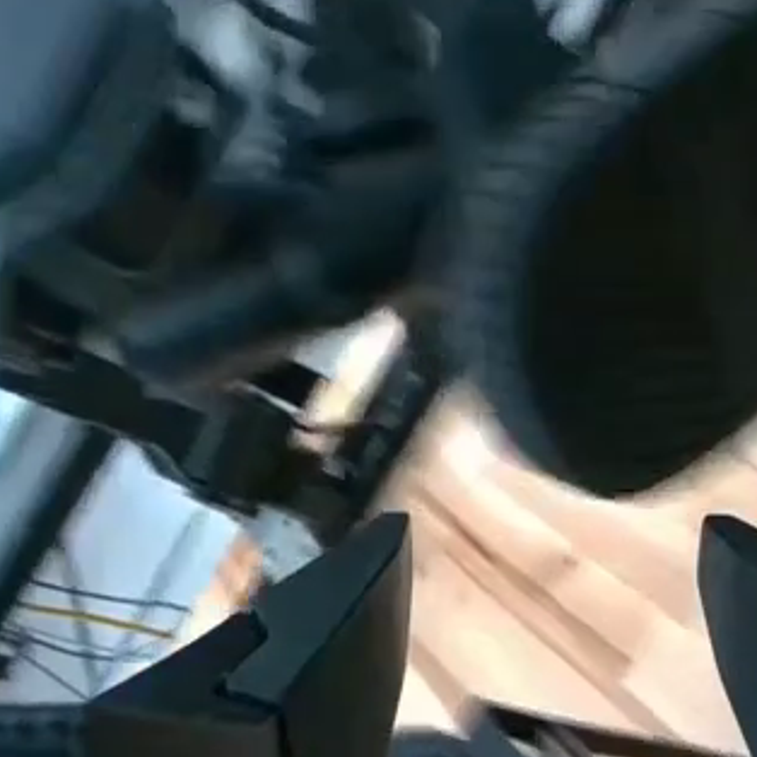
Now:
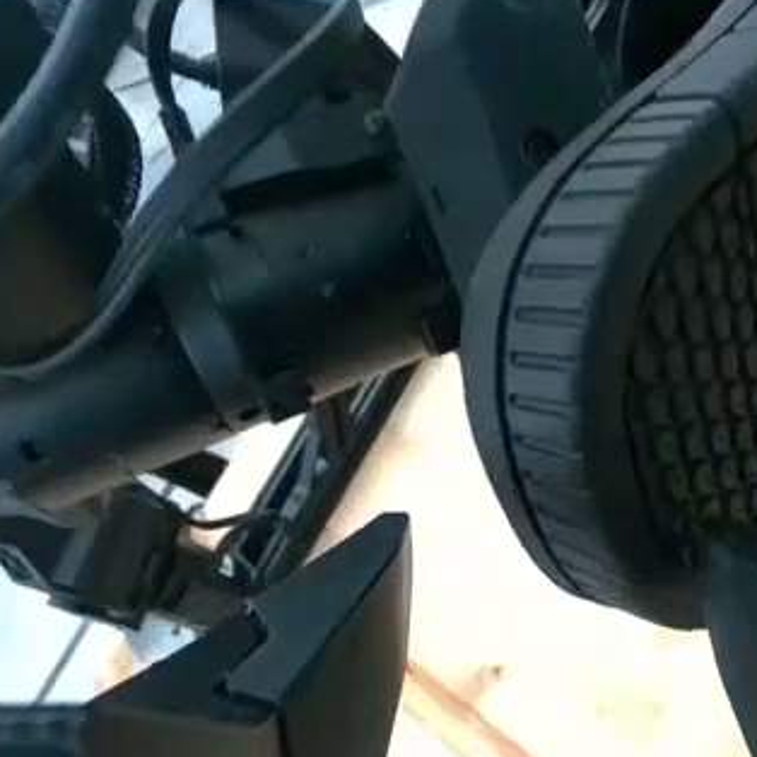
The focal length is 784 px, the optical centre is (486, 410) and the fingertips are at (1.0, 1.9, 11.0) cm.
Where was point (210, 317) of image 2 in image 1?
[301, 247]
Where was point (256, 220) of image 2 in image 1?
[339, 170]
